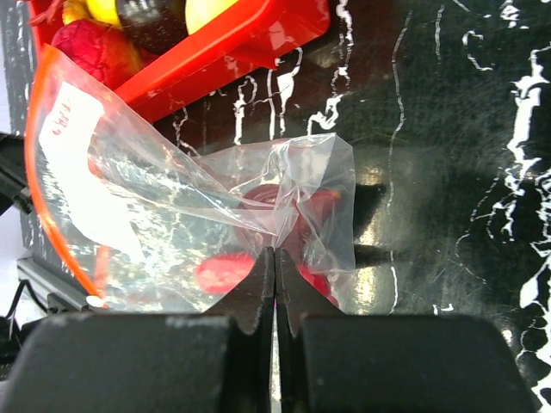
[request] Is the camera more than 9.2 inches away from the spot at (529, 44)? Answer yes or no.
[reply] no
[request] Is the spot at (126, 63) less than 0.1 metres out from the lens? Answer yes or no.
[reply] no
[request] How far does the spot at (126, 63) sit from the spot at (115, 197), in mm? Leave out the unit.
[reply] 120
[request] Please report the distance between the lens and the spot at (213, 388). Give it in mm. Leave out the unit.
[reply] 31
